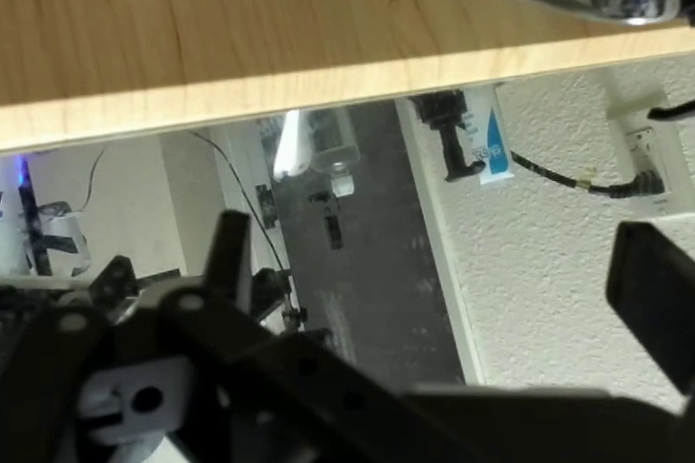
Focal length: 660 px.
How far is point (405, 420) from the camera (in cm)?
7.9
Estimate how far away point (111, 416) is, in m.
0.111
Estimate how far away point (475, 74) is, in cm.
29.0
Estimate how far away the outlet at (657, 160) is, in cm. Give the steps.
True size ≈ 6.7 cm
Edge pixels: (619, 171), (682, 153)
Size in pixels = √((682 - 619)² + (171 - 153)²) = 66 px
Depth = focal length · true size / size in pixels = 660 · 6.7 / 66 = 67.0 cm
